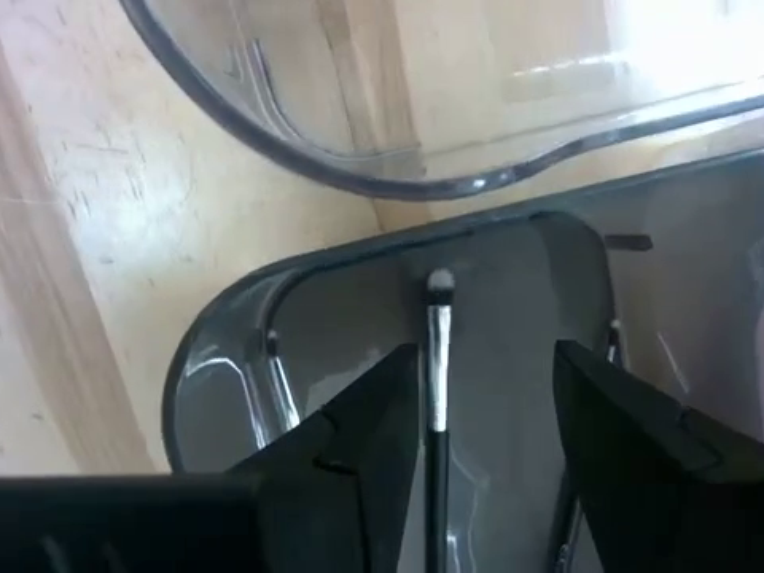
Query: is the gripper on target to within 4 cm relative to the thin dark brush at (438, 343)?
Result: Yes
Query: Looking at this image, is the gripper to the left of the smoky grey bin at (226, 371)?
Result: No
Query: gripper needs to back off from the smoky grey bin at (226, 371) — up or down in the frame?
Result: up
